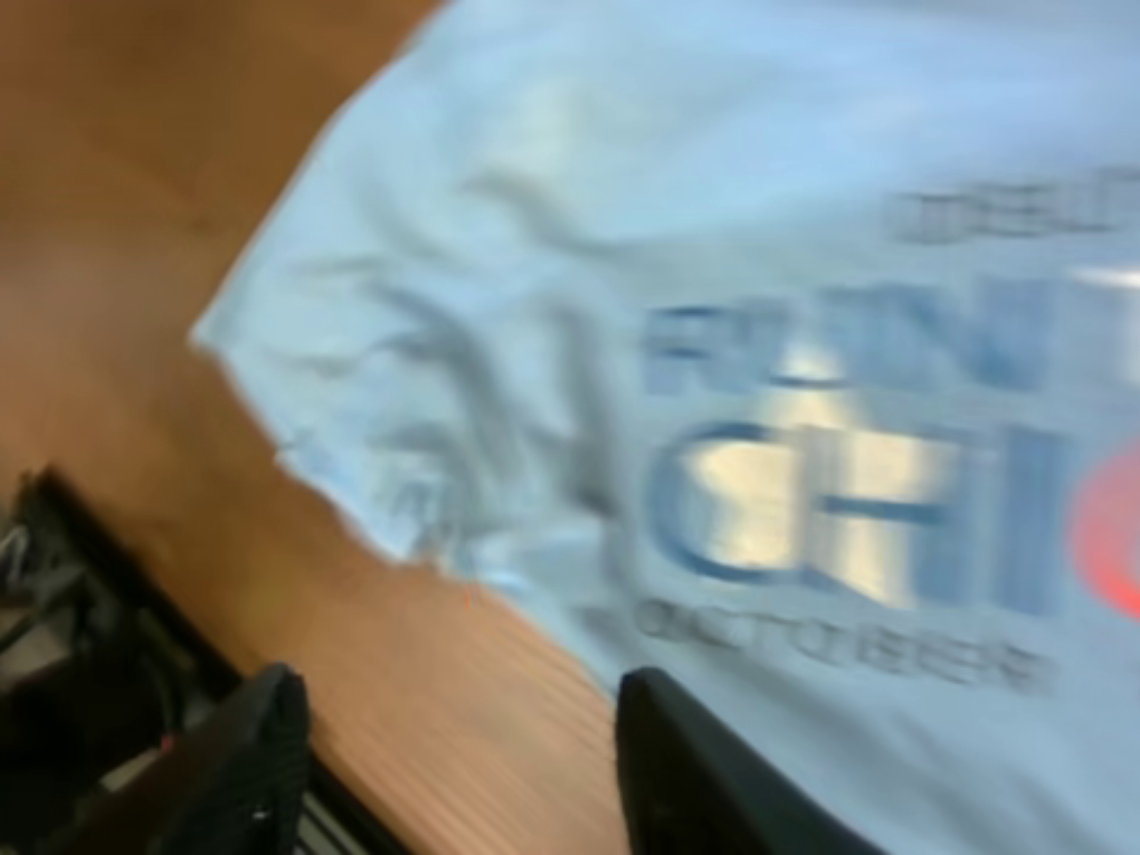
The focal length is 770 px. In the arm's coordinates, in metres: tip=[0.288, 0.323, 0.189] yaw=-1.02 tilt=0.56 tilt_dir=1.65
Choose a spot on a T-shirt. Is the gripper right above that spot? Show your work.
T-shirt: pixel (711, 324)
Spot straight below the gripper: (743, 438)
Offset right in the picture ≈ -0.013 m
Offset up in the picture ≈ 0.038 m
Picture right, in the arm's axes = (cos(yaw), sin(yaw)) = (cos(-1.02), sin(-1.02)) = (0.523, -0.852)
Picture up, in the arm's axes = (-sin(yaw), cos(yaw)) = (0.852, 0.523)
Move = offset right × picture right + offset up × picture up = -0.013 × (0.523, -0.852) + 0.038 × (0.852, 0.523) = (0.026, 0.031) m
Target = tip + move = (0.288, 0.323) + (0.026, 0.031) = (0.314, 0.354) m
Distance to move = √(0.026² + 0.031²) = 0.040 m
Lined up (within 0.02 m)? 0.040 ≥ 0.02, so no
